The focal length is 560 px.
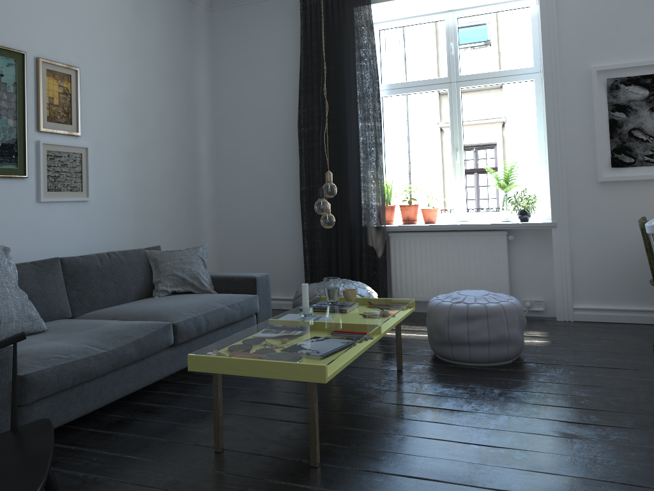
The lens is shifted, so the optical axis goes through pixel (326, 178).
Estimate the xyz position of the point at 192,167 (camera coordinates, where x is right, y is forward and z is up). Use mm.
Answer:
(-1268, 5303, 100)

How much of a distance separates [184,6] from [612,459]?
4.83 meters

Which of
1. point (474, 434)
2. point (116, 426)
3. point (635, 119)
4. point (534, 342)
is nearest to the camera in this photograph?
point (474, 434)

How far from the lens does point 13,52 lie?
141 inches

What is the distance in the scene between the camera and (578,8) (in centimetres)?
444

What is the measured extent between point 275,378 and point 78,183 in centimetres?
258

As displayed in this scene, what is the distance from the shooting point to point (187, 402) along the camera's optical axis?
287 centimetres

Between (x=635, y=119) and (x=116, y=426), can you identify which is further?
(x=635, y=119)

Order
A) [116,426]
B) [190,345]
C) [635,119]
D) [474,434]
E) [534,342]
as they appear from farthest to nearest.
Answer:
[635,119], [534,342], [190,345], [116,426], [474,434]

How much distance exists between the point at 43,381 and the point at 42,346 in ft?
0.94

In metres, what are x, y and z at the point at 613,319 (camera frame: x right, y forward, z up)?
(2.17, 4.26, -1.07)

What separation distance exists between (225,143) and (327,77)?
129 centimetres

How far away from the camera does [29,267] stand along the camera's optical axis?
3194 mm

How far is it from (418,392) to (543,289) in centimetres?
213

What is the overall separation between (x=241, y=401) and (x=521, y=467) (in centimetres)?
141

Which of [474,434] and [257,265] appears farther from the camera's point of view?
[257,265]

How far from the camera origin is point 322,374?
2.04m

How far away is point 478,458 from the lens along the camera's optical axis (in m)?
2.13

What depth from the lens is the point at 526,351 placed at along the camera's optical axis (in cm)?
358

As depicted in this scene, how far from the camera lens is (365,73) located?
4.94 metres

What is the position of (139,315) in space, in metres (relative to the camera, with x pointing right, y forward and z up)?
(-1.09, 3.28, -0.80)

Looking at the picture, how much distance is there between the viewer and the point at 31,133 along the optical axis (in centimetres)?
368

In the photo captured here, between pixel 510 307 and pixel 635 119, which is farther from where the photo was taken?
pixel 635 119
